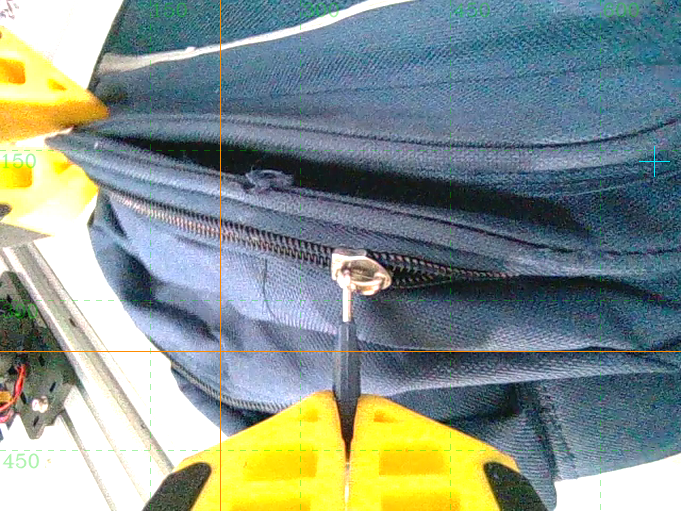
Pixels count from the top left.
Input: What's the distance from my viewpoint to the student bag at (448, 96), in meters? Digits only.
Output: 0.107
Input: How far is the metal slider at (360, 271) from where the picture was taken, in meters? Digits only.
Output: 0.094
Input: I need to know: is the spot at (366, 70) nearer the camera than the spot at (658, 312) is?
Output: No.
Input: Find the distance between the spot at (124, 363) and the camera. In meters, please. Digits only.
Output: 0.321
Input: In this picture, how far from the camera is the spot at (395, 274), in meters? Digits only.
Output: 0.096
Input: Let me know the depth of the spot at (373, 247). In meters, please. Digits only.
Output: 0.097
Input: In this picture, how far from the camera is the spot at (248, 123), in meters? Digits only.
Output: 0.117
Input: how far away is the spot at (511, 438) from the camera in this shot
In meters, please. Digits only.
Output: 0.108
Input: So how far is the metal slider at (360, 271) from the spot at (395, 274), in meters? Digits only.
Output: 0.009
